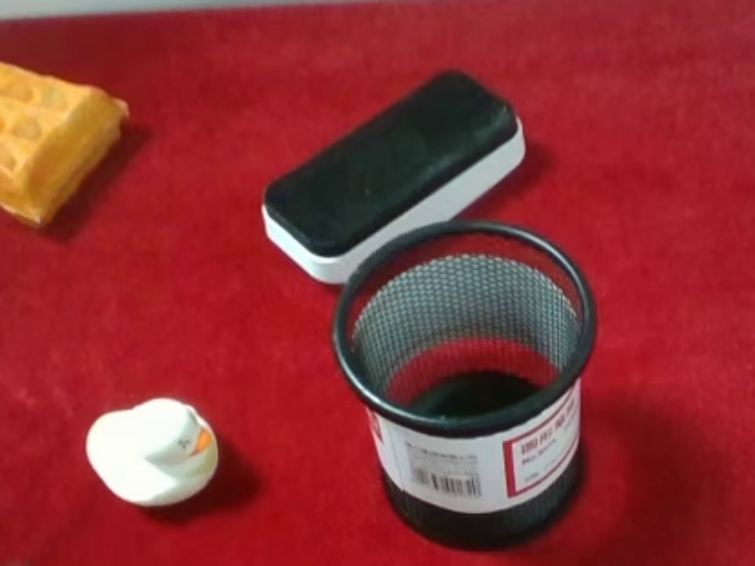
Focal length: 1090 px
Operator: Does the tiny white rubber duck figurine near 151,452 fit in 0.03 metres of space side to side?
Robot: No.
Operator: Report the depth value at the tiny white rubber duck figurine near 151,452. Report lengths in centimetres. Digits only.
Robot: 42.4
